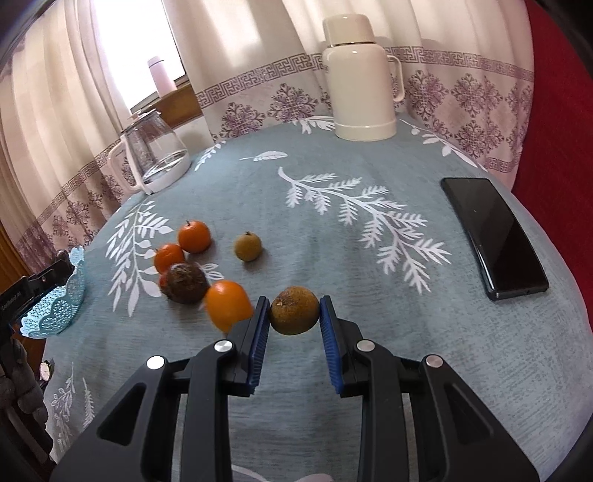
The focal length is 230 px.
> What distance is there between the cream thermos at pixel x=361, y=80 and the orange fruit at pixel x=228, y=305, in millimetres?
Around 381 millimetres
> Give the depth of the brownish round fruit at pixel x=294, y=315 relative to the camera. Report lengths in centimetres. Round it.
Around 10 centimetres
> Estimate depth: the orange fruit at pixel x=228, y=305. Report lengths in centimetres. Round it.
Around 16 centimetres
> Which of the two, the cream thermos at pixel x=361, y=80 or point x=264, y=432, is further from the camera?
The cream thermos at pixel x=361, y=80
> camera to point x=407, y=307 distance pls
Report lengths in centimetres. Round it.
Around 15 centimetres
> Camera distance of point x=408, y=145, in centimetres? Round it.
Around 31 centimetres
